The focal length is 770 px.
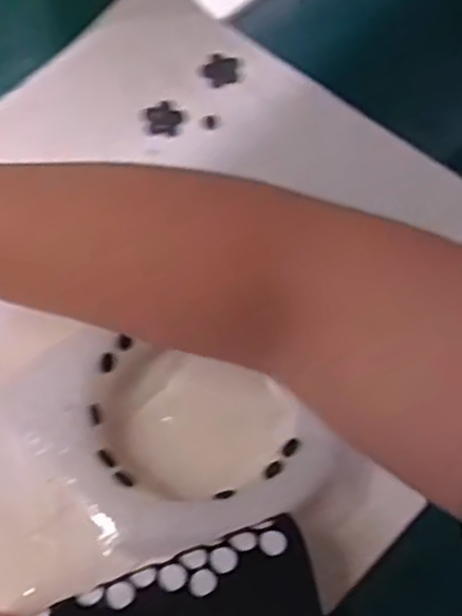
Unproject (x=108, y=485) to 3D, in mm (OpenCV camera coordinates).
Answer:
(-55, 80, 336)

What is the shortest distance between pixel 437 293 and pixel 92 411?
164 millimetres

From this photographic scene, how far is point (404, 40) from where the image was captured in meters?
0.504

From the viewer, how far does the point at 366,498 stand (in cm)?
35.6

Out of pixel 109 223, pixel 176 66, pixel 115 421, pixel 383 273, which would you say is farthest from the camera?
pixel 176 66

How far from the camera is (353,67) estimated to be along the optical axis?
522 millimetres

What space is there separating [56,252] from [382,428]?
0.523ft

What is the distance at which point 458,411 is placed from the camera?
283 mm

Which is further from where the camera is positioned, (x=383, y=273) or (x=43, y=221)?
(x=43, y=221)

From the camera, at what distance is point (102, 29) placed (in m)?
0.501

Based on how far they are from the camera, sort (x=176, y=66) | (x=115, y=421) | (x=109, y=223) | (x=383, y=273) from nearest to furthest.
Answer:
(x=383, y=273) → (x=109, y=223) → (x=115, y=421) → (x=176, y=66)

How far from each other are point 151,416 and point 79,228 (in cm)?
10.8

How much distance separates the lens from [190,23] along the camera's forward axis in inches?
20.18

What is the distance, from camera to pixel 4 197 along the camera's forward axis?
1.115 feet

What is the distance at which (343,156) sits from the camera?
1.488ft

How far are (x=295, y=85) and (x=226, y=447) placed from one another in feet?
0.794

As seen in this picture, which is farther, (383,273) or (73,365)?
(73,365)

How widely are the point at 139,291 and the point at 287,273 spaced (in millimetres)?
69

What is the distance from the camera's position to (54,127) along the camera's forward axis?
1.583 ft

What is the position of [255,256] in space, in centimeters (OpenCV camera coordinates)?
(0.9, -2.0, 30.2)

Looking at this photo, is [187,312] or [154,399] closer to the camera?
[187,312]

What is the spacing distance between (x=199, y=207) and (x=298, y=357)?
7.2 centimetres

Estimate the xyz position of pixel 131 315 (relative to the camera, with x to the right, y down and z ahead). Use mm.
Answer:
(-44, 3, 334)
